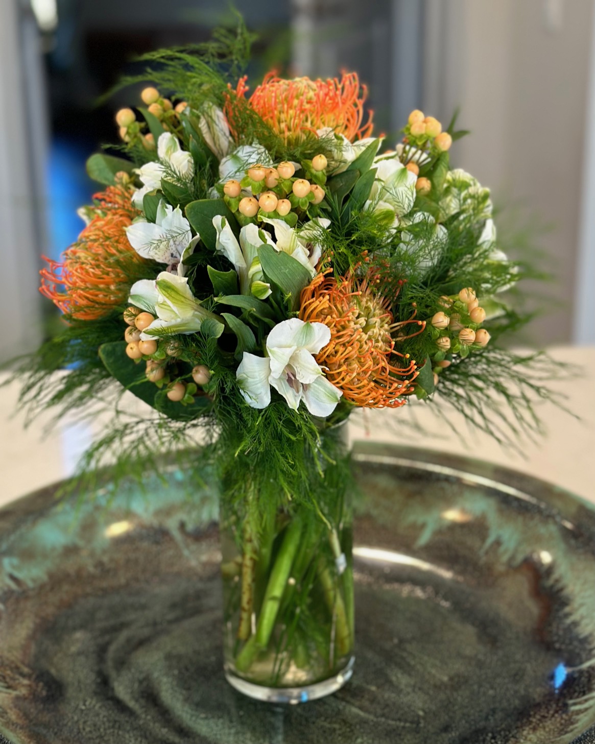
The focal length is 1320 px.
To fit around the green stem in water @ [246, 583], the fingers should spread 0.3 in.
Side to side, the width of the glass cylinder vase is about 3.6 in.
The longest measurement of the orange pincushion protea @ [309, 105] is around 3.5 in.
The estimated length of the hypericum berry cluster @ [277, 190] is 2.5 in.
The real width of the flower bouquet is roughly 12.9 in.
